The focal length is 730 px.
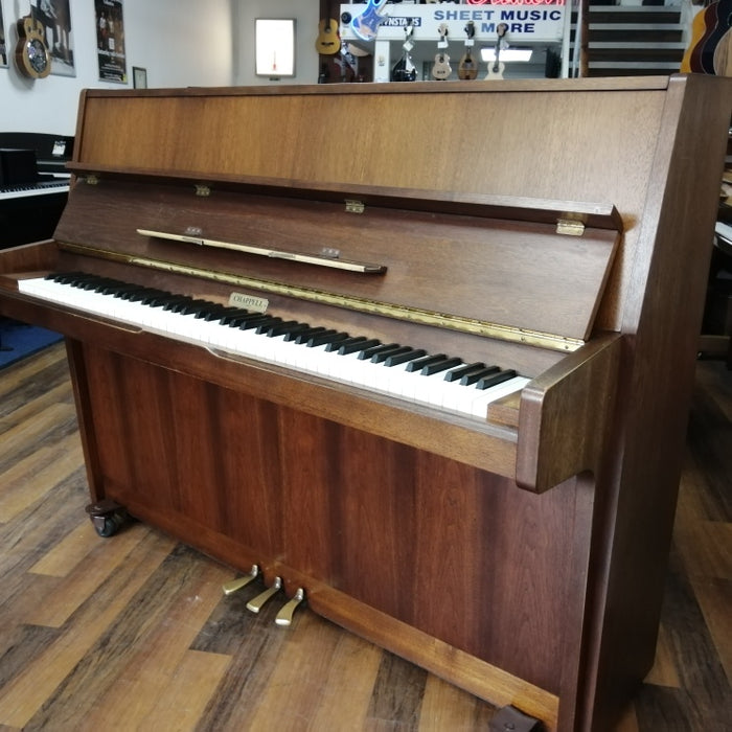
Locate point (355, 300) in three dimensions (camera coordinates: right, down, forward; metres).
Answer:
(-0.02, -0.13, 1.40)

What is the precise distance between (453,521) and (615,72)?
6.48 metres

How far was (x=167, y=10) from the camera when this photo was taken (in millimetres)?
6918

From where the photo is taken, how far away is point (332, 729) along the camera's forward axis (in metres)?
1.45

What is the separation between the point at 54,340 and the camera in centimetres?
414

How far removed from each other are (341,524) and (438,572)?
0.86 ft

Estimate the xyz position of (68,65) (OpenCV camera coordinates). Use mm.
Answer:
(-2149, -2172, 5238)

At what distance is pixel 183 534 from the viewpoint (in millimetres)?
2045

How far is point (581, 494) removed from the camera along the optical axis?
1.17m

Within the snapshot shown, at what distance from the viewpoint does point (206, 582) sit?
75.2 inches

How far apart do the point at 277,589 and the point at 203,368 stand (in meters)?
0.71

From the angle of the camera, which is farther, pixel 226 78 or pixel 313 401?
pixel 226 78

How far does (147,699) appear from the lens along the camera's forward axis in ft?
4.98

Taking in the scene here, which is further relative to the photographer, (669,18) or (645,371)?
(669,18)

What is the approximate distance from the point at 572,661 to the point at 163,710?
829mm

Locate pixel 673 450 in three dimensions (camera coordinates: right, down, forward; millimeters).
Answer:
(581, 159, 1367)

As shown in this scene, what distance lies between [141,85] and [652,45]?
4737mm

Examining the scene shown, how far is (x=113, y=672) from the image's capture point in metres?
1.59

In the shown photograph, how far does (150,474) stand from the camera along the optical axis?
2.07 m

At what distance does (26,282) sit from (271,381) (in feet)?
2.75

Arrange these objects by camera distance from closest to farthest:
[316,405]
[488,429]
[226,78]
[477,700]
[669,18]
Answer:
[488,429], [316,405], [477,700], [669,18], [226,78]

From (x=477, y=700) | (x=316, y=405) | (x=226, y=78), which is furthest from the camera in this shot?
(x=226, y=78)
